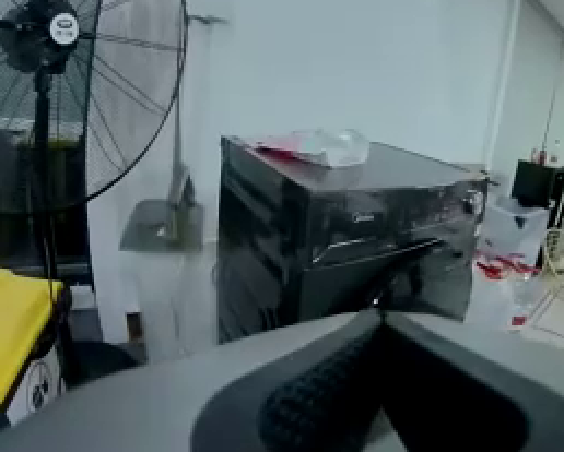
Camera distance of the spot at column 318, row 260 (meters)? 0.590
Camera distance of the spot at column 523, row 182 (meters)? 2.294
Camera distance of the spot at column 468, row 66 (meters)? 1.662
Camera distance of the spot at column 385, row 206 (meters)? 0.608
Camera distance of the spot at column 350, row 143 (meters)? 0.731
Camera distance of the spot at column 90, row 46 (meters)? 0.784
